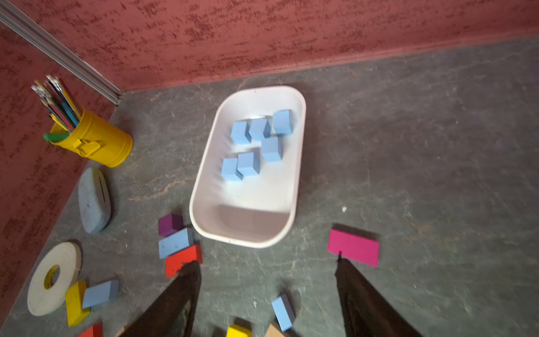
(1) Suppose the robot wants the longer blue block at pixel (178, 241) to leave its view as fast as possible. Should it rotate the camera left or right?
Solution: Right.
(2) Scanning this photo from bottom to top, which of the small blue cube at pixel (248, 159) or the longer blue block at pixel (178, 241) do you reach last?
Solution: The small blue cube.
